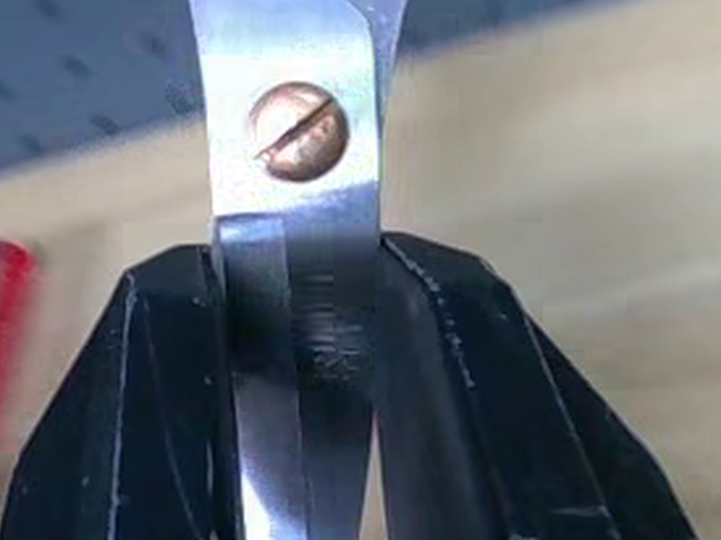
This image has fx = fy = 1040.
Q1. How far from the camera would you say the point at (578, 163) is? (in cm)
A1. About 27.8 centimeters.

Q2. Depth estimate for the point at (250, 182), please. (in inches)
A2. About 3.8 inches.

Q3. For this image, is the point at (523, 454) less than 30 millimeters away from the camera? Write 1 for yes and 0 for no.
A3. 0

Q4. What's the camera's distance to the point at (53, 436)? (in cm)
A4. About 7.4 centimeters.

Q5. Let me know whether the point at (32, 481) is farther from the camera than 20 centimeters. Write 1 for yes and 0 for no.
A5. 0

